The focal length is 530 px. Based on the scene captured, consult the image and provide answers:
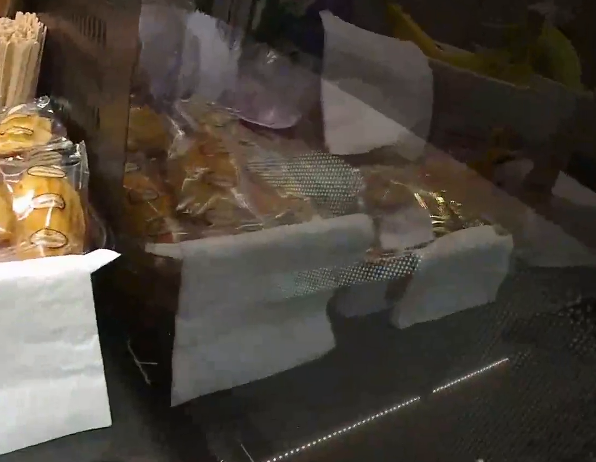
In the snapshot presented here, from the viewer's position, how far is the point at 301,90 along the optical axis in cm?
19.2

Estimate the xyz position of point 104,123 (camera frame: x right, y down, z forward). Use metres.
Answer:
(-0.121, -0.070, 0.336)

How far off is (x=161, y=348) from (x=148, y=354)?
0.090 ft

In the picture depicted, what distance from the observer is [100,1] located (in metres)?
0.323

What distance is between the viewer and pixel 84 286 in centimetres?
28.2

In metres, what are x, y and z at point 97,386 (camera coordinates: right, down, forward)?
(-0.123, 0.092, 0.307)

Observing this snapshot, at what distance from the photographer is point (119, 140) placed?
315 millimetres

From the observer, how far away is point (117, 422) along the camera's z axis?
324 millimetres

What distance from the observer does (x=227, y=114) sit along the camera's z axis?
0.755 ft

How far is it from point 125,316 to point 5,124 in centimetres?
16.5

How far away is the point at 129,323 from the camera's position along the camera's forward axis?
348 millimetres

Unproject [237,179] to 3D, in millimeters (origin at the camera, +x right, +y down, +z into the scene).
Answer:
(-25, -23, 230)

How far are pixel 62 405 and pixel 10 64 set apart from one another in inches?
10.95

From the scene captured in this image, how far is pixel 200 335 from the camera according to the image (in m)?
0.278

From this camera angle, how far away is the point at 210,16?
227 millimetres
